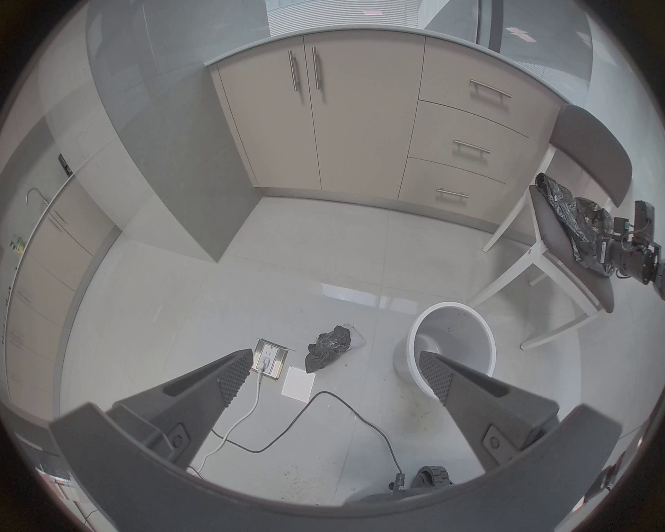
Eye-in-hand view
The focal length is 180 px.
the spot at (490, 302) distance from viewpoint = 60.7 cm
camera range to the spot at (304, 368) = 54.5 cm
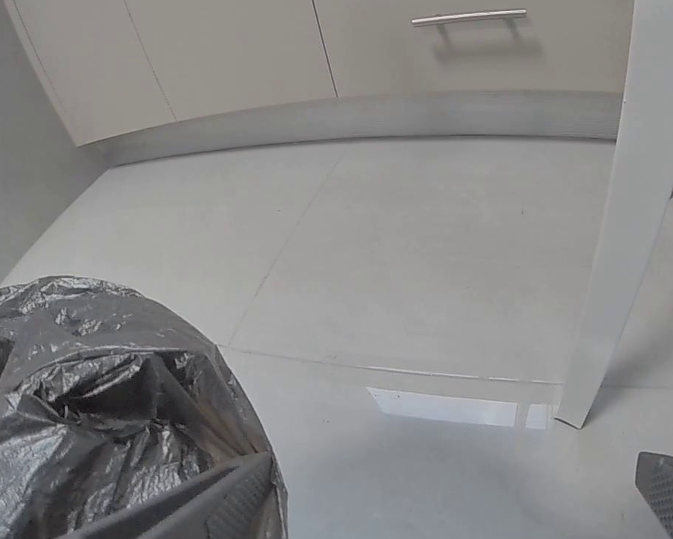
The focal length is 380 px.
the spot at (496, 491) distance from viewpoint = 25.7 cm
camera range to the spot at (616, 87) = 41.6 cm
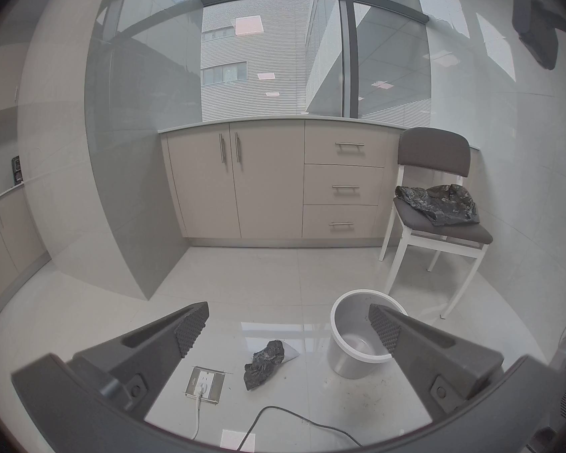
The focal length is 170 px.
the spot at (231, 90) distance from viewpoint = 114.0 cm
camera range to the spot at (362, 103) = 106.8 cm
